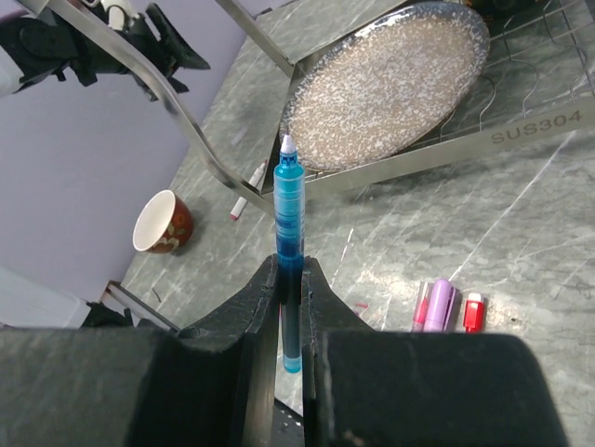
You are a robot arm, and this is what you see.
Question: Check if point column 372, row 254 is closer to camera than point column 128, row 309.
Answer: yes

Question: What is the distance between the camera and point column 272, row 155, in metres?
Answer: Maybe 0.49 meters.

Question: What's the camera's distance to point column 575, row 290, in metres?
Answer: The depth is 0.28 meters.

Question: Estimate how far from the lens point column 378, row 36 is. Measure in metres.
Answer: Roughly 0.51 meters.

